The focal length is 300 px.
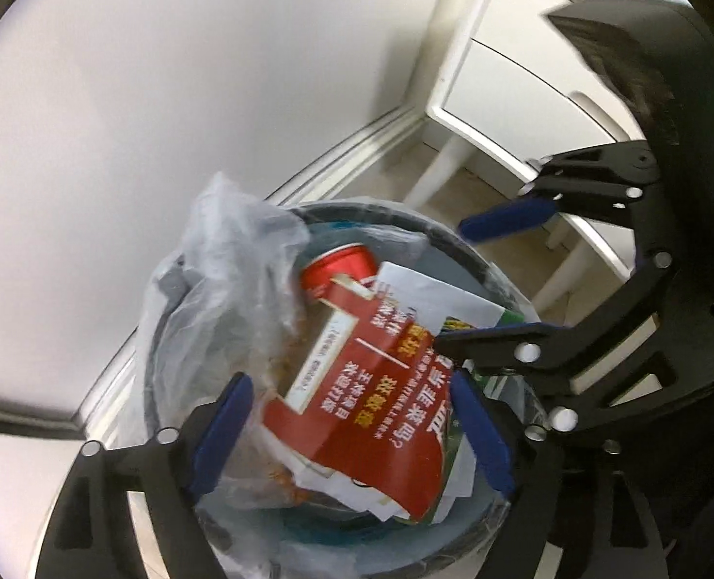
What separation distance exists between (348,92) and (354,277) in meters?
0.383

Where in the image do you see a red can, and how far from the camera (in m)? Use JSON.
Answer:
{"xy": [339, 267], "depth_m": 0.189}

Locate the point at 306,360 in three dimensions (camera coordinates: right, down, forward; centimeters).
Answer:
(-2.7, 3.8, 15.7)

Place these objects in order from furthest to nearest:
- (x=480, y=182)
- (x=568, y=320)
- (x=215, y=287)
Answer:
(x=480, y=182) > (x=568, y=320) > (x=215, y=287)

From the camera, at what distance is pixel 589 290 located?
54.3cm

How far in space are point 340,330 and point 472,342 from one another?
0.241ft

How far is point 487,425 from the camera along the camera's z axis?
0.248 ft

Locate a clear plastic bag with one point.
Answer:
(228,253)

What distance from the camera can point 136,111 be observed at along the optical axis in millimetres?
155

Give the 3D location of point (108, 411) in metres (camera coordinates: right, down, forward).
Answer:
(-0.341, 0.165, 0.279)

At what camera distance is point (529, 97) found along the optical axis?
9.96 inches

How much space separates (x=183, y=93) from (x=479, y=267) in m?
0.277

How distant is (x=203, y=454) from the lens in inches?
2.61

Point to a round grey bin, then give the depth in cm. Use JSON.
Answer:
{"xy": [470, 258], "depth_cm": 19.5}

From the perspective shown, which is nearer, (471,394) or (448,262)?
(471,394)

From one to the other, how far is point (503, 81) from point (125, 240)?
45.0 centimetres

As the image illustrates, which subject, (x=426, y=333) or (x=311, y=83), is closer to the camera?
(x=426, y=333)

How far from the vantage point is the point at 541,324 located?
3.59 inches

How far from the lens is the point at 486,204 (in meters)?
0.675

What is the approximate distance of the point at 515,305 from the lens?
0.181 m
